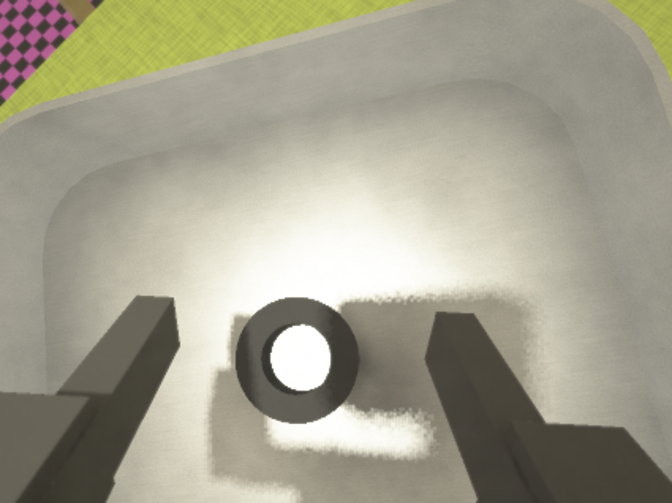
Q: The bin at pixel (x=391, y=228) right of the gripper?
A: yes
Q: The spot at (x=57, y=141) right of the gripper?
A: no
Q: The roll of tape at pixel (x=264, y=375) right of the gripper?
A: no
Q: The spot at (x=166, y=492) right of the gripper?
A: no
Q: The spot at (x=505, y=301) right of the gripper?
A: yes
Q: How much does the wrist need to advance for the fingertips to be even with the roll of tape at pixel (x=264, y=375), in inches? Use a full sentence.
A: The along-axis distance from the fingertips to the roll of tape at pixel (x=264, y=375) works out to 1.5 in.
